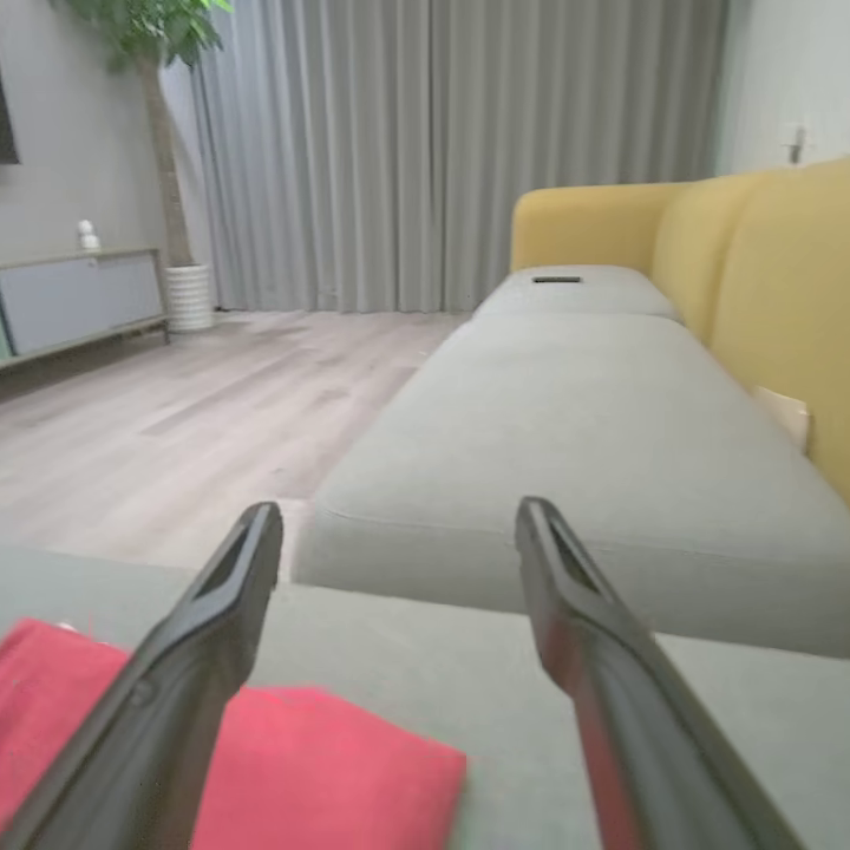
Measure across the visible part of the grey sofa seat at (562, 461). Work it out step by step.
Real size ≈ 51.3 cm
Edge pixels: (365, 435), (839, 499)
Size in the image = sqrt((839 - 365)^2 + (499 - 435)^2) = 478 px
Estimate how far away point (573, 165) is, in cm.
321.8
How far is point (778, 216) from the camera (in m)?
1.000
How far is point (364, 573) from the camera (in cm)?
57.6
